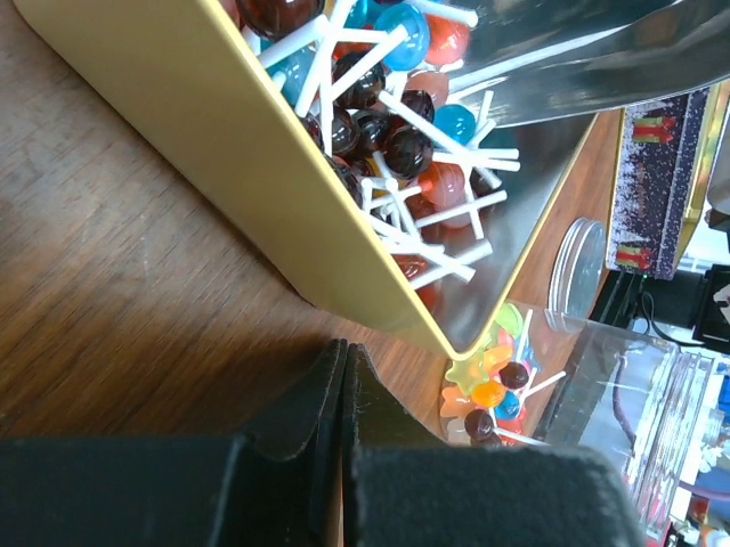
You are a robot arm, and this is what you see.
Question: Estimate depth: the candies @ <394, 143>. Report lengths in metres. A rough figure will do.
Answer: Its depth is about 0.11 m.

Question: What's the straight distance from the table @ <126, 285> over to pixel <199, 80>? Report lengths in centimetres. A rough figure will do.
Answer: Close to 5 cm.

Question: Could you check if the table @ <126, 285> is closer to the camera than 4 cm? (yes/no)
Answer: no

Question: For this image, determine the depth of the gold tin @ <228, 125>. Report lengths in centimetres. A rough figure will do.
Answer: It's about 7 cm away.

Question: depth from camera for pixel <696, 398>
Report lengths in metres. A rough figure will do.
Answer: 0.18 m.

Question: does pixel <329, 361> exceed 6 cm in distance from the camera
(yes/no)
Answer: yes

